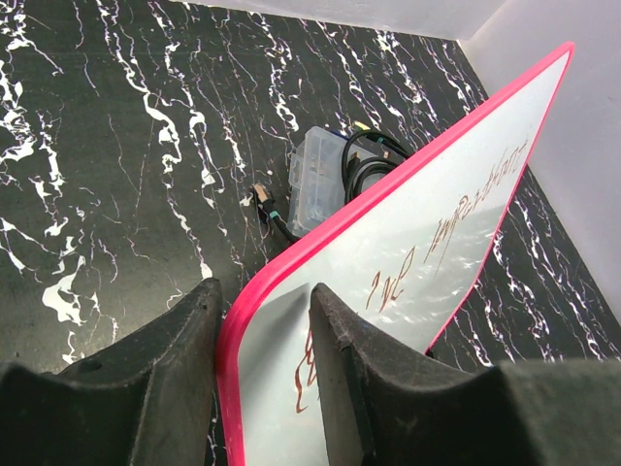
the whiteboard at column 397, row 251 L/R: Right
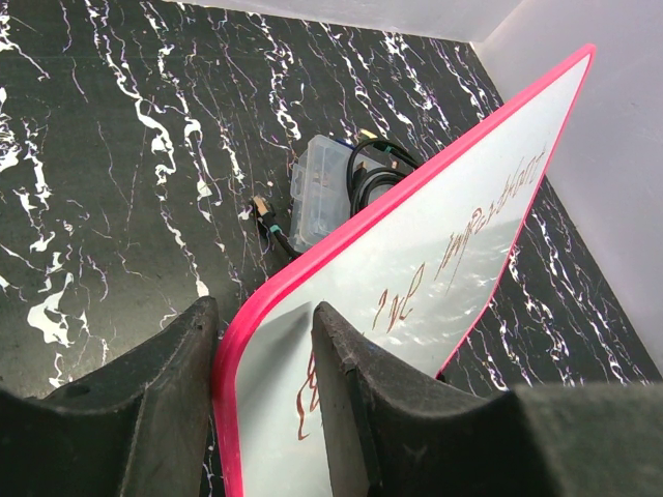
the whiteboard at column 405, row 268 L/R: Right
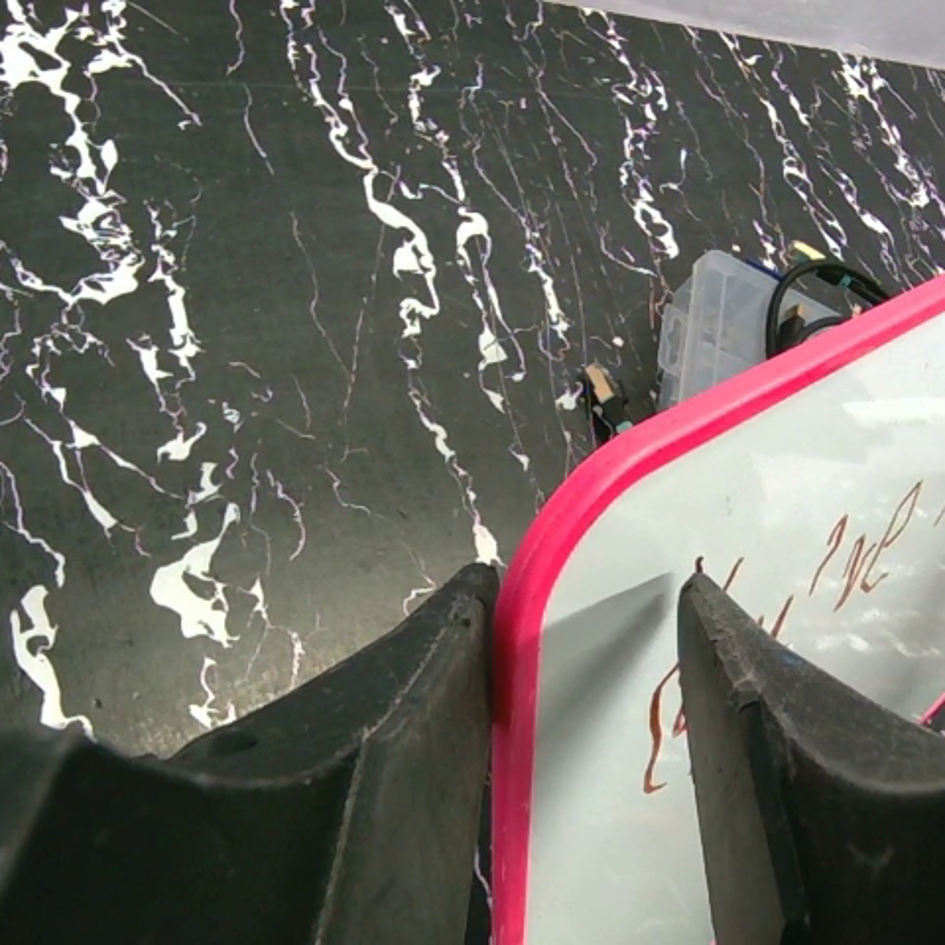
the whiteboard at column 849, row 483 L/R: Right
